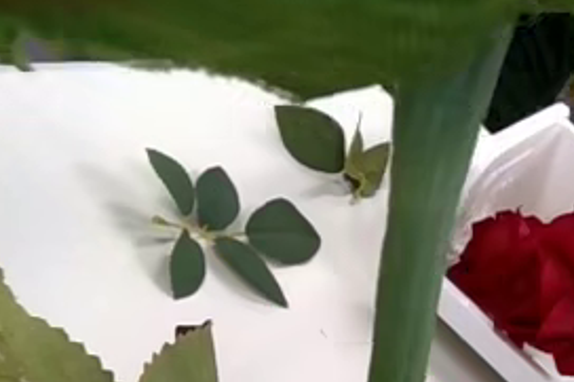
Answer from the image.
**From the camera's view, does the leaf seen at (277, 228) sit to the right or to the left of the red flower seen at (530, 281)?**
left

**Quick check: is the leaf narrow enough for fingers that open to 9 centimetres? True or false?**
true

